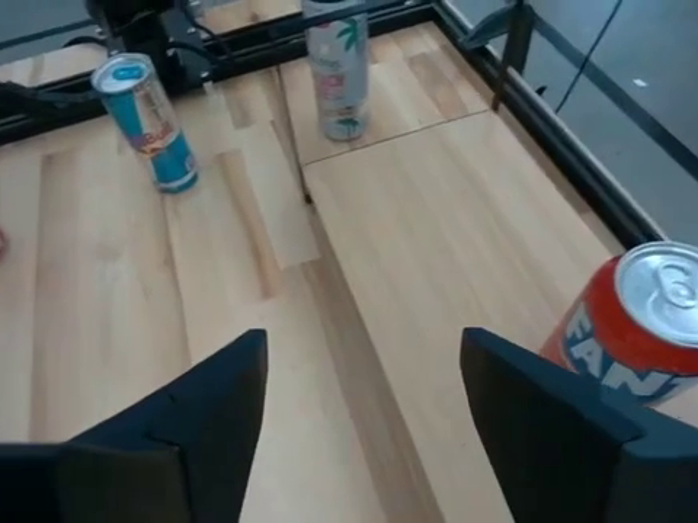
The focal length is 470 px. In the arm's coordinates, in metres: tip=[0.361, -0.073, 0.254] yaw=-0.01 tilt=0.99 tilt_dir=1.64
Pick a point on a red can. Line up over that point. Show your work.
Red can: at (656, 327)
Going straight down, the gripper lands at: (386, 514)
Offset right in the picture ≈ 0.122 m
Offset up in the picture ≈ 0.047 m
Picture right, in the arm's axes = (cos(yaw), sin(yaw)) = (cos(-0.01), sin(-0.01)) = (1.000, -0.010)
Picture up, in the arm's axes = (-sin(yaw), cos(yaw)) = (0.010, 1.000)
Move = offset right × picture right + offset up × picture up = 0.122 × (1.000, -0.010) + 0.047 × (0.010, 1.000) = (0.122, 0.046) m
New position = tip + move = (0.361, -0.073) + (0.122, 0.046) = (0.483, -0.027) m
Length of the move = √(0.122² + 0.046²) = 0.130 m
Lined up before the move (within 0.02 m)? 0.130 ≥ 0.02, so no
